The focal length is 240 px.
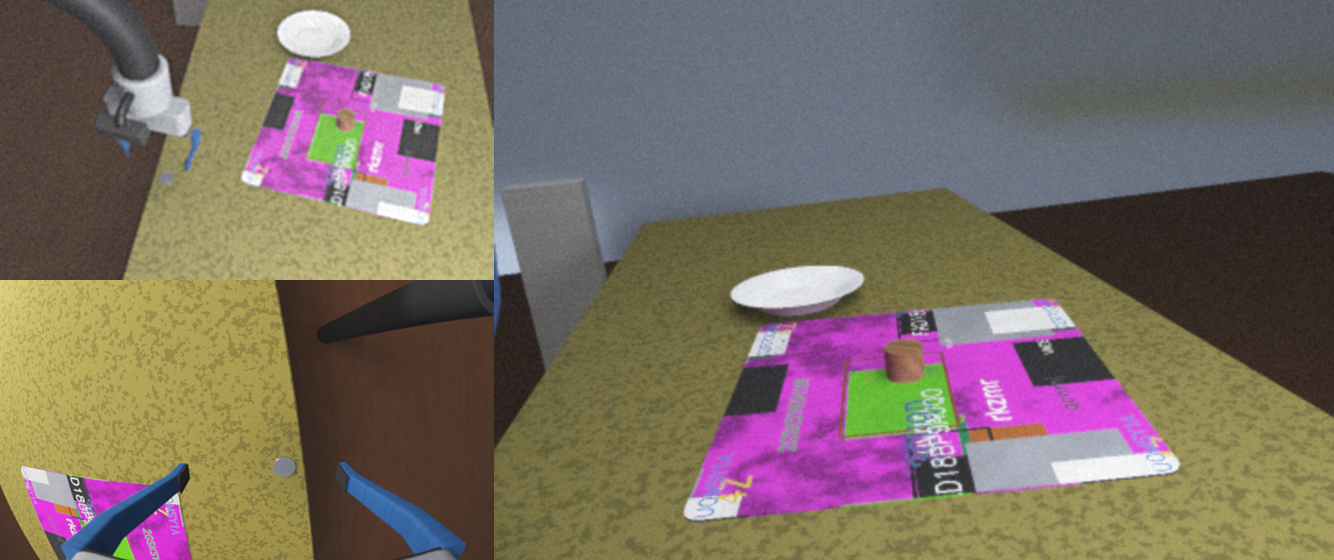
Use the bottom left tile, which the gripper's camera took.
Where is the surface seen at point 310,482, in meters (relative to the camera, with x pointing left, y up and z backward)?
(-0.344, -0.338, -1.269)

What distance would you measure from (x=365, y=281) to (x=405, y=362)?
482 millimetres

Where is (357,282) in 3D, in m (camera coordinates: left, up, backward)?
(-0.545, 0.692, -1.004)

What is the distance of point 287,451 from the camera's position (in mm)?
261

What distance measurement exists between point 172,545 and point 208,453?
6.12 inches

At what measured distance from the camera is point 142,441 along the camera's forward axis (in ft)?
0.877

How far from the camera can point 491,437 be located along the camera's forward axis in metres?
1.146

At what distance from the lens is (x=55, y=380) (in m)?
0.256

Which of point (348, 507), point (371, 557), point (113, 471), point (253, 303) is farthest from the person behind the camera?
point (371, 557)

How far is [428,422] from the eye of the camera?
3.784 feet

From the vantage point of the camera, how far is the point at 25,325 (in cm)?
23.9

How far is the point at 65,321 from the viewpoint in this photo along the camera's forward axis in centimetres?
23.7

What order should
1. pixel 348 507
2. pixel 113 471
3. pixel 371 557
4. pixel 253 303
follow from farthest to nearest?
1. pixel 371 557
2. pixel 348 507
3. pixel 113 471
4. pixel 253 303

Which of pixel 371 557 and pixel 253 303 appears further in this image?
pixel 371 557

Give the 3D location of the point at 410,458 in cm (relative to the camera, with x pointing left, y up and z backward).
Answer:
(-96.4, -23.6, -121.2)

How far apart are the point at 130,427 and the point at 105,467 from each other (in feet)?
0.245

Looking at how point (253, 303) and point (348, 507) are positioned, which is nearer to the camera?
point (253, 303)

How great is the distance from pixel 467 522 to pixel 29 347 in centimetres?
260.3

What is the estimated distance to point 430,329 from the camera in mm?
1026

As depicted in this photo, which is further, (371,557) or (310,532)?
(371,557)

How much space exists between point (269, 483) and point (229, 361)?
0.465 ft

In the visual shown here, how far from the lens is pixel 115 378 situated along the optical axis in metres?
0.251

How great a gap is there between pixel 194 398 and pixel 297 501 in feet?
0.545
